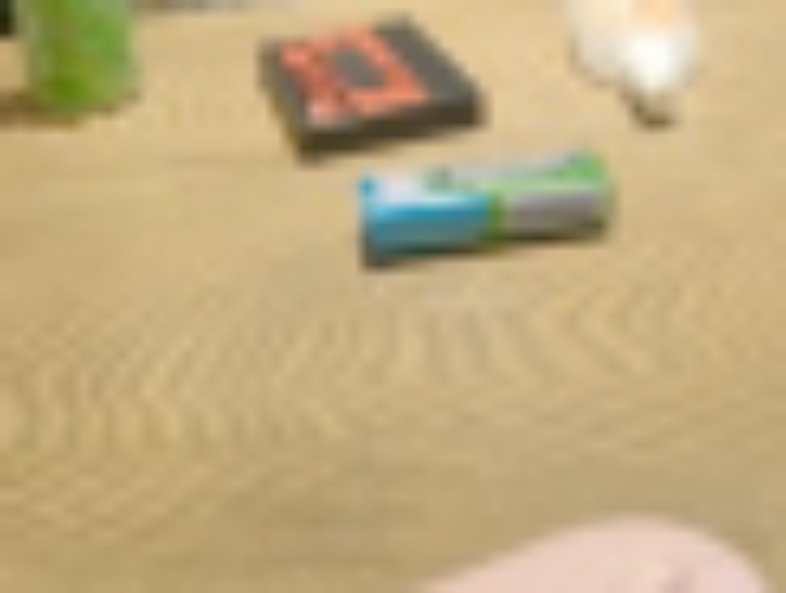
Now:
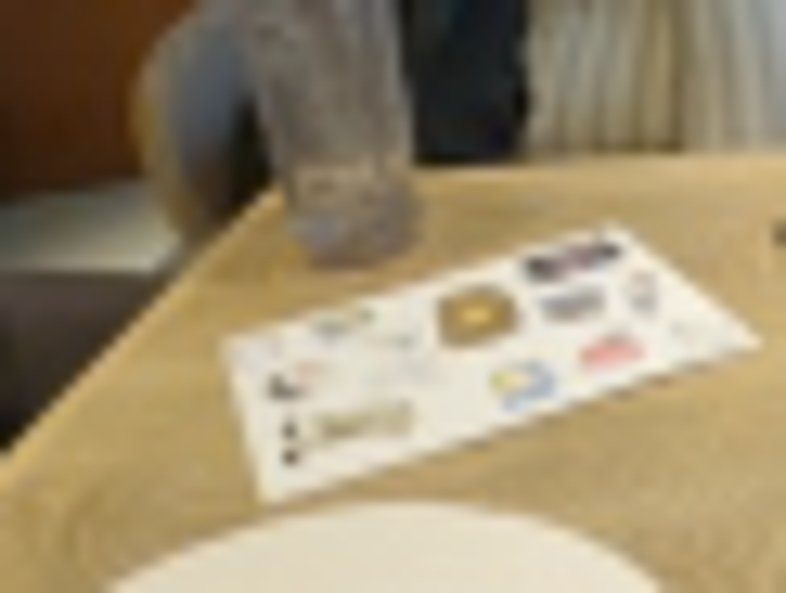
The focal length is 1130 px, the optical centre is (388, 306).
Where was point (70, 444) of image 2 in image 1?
out of view
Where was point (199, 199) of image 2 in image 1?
out of view
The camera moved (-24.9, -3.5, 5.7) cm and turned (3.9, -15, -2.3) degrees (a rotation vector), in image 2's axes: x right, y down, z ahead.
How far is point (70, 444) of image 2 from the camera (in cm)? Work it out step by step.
Match in image 1: out of view, so can't triangulate
Depth ≈ 52.0 cm
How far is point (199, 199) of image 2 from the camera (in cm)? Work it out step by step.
Match in image 1: out of view, so can't triangulate
Depth ≈ 143.4 cm
